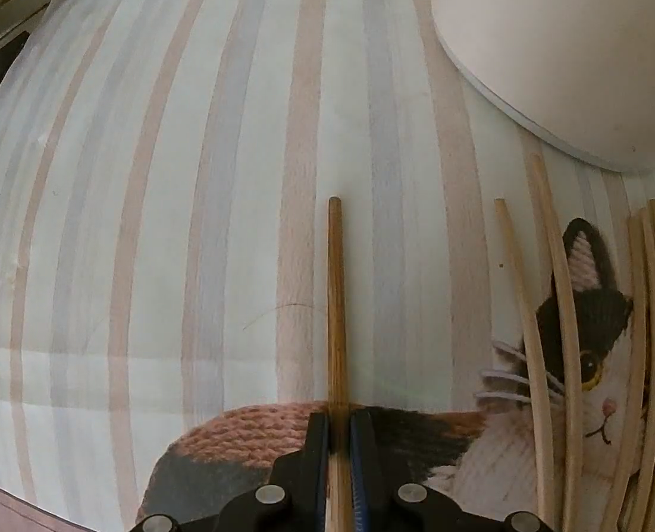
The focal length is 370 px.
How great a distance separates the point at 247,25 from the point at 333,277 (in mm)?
162

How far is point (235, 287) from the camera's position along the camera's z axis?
0.14 m

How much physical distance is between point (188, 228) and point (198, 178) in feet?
0.08

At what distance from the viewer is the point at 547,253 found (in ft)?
0.43

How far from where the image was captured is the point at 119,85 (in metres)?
0.18

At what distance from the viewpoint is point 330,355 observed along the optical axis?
0.414ft

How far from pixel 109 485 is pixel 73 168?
0.552 ft

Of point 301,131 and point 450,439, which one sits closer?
point 450,439

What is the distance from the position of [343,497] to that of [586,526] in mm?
114

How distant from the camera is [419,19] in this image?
16.8cm

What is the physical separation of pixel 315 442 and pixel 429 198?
0.325ft

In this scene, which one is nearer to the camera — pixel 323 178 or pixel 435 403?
pixel 435 403

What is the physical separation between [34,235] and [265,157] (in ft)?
0.46

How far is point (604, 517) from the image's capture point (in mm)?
98

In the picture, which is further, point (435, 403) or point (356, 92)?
point (356, 92)

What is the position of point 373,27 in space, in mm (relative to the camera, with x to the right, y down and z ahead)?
(24, -132, 168)

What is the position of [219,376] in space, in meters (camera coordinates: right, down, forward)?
(-0.042, 0.042, 0.132)

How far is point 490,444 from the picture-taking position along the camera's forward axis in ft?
0.37

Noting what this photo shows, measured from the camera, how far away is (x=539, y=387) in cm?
11.3

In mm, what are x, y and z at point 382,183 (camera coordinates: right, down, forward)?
(22, -34, 143)

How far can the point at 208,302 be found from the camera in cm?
13.9
